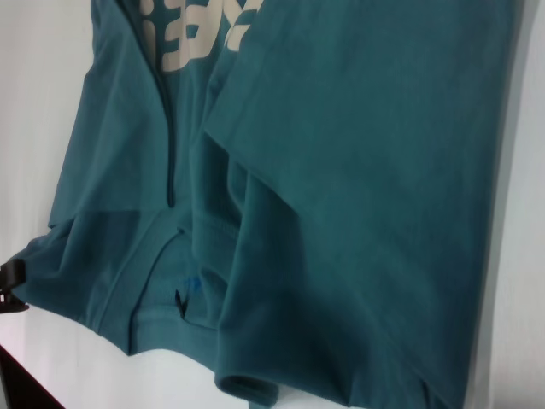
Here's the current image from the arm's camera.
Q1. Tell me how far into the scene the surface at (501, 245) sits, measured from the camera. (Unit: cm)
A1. about 19.4cm

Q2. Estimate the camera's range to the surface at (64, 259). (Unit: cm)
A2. about 42.4cm

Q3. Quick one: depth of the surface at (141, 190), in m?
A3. about 0.378m

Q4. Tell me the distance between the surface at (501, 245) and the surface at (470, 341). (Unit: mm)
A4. about 39mm

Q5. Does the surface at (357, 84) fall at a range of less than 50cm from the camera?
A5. yes

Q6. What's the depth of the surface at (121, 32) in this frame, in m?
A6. about 0.390m

